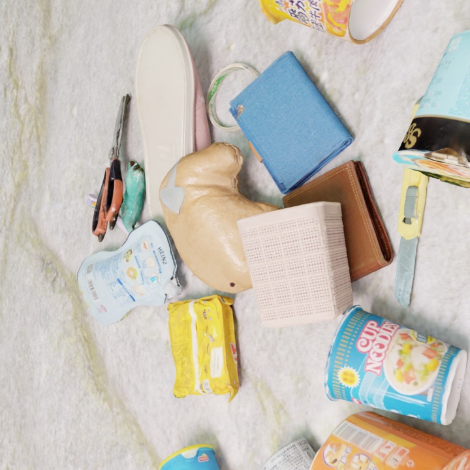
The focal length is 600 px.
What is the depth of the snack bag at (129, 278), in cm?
83.5
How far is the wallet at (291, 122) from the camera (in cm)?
68.5
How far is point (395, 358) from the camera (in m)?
0.52
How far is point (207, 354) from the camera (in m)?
0.72
